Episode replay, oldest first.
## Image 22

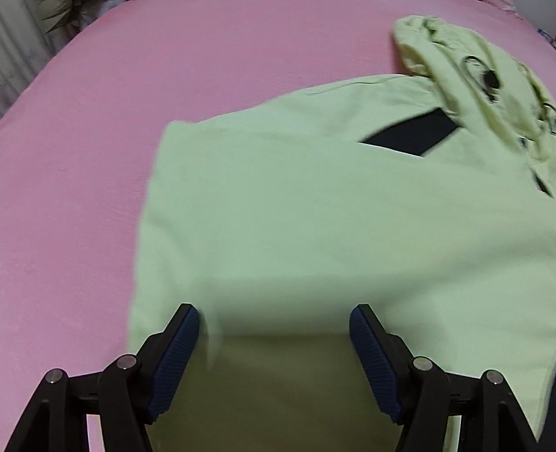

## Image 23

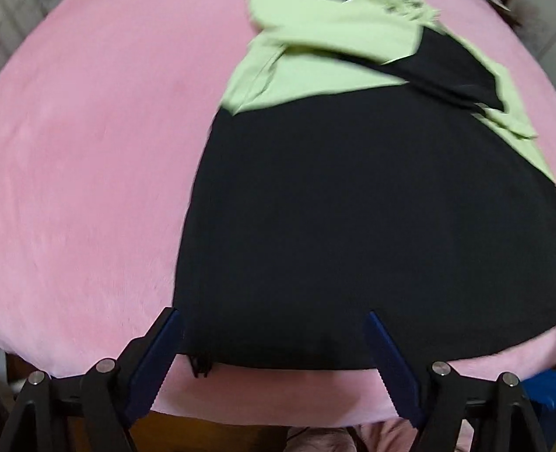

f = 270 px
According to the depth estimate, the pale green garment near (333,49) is 28.3 centimetres from the camera.
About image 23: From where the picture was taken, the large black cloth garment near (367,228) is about 20.3 centimetres away.
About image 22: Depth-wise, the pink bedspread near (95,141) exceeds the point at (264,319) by 8.3 centimetres.
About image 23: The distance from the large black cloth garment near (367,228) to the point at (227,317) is 12.4 centimetres.
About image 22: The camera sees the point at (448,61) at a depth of 14.3 centimetres.
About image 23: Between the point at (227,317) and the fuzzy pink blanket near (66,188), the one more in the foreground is the point at (227,317).
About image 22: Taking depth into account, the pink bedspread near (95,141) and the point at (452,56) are 30.4 centimetres apart.
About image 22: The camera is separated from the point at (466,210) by 11.3 centimetres.
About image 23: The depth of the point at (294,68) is 26.2 centimetres.
